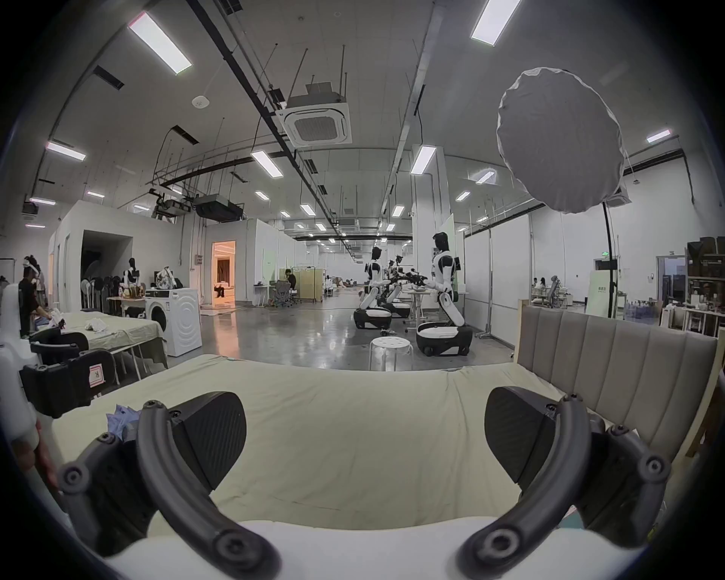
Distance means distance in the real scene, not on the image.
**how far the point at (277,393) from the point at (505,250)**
3.28 meters

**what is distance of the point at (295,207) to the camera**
8.60 meters

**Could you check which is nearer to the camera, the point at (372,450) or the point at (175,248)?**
the point at (372,450)

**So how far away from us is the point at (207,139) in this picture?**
4.30 meters

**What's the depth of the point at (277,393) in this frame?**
0.81 meters

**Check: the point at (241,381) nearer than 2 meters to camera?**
yes

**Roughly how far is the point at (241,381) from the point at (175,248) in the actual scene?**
8.23 meters

